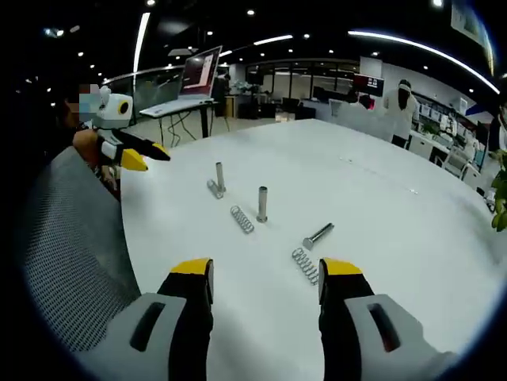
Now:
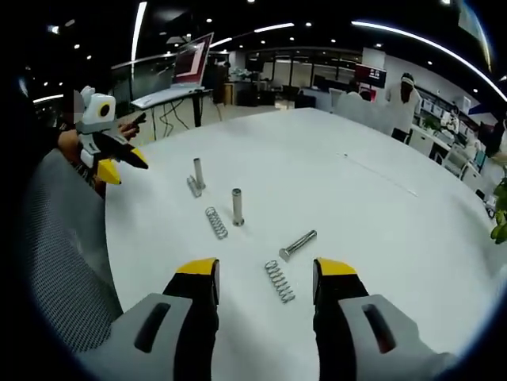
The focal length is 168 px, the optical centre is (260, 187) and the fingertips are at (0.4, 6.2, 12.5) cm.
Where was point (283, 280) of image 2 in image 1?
[310, 265]
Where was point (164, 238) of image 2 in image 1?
[189, 235]
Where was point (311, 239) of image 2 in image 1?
[329, 230]
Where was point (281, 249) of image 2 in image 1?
[305, 238]
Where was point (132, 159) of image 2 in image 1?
[153, 153]
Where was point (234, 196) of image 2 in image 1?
[260, 193]
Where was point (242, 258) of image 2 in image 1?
[269, 249]
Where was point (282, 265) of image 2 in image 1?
[307, 252]
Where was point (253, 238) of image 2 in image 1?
[277, 232]
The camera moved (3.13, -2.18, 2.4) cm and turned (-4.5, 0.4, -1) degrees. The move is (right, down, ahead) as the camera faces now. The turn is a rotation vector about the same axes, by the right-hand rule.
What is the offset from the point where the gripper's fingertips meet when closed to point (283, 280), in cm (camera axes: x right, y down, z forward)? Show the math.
Match in image 1: (310, 265)
Lens distortion: large, but it mostly cancels out here
With the camera's turn undone = (310, 265) rotated by (4.5, -0.4, 1) degrees = (306, 250)
Shift in y = 250 - 280 = -30 px
Pixels from centre = 250 - 187 = 63 px
Depth = (focal length * move down - pixels from centre * move ahead) / shift = (168 * (-2.18) - 63 * 2.4) / (-30) = (-366.24 - 151.2) / (-30) = -517.44 / (-30) = 17.2 cm
Right of the camera ≈ 2.7 cm
Down from the camera ≈ 10.8 cm
From the fingertips = (right, down, depth) - fingertips = (2.7, 10.8, 17.2) - (0.4, 6.2, 12.5) = (2.3, 4.6, 4.7) cm
If I closed now, would that point be between the fingertips? no
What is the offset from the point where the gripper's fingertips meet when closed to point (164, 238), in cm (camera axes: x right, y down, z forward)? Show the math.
Match in image 1: (189, 235)
Lens distortion: too large to triangulate
Depth ≈ 20.4 cm
Right of the camera ≈ -13.7 cm
Down from the camera ≈ 7.3 cm
From the fingertips = (right, down, depth) - fingertips = (-13.7, 7.3, 20.4) - (0.4, 6.2, 12.5) = (-14.1, 1.1, 7.9) cm
If I closed now, would that point be between the fingertips? no
